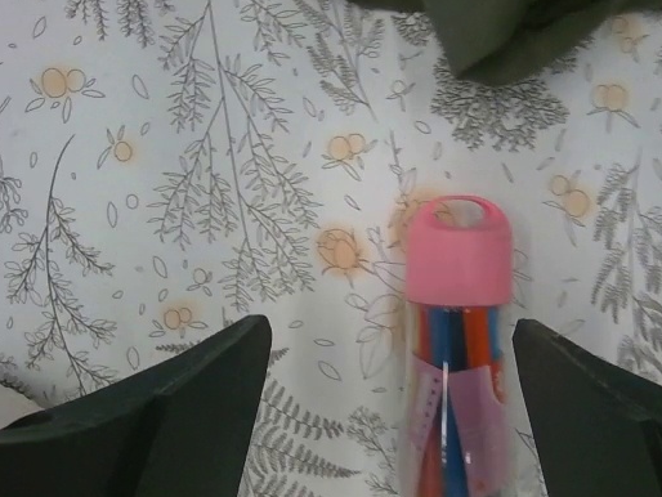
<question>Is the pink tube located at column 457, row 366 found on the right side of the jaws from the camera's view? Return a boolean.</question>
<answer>True</answer>
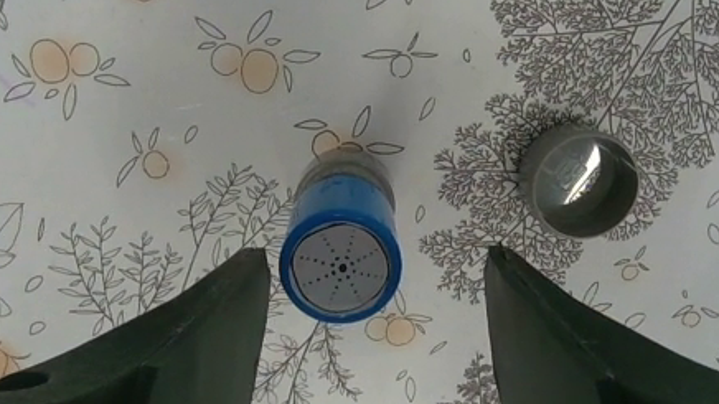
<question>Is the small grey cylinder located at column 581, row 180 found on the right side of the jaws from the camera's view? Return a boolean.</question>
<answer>True</answer>
